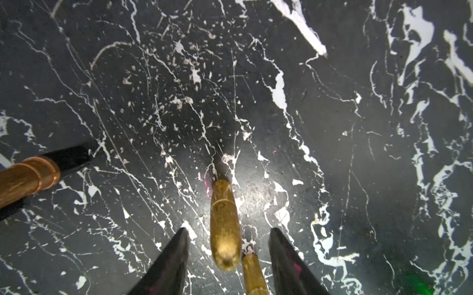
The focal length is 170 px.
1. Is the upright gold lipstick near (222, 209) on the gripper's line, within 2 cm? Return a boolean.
true
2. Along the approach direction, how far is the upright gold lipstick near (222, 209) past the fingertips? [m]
0.015 m
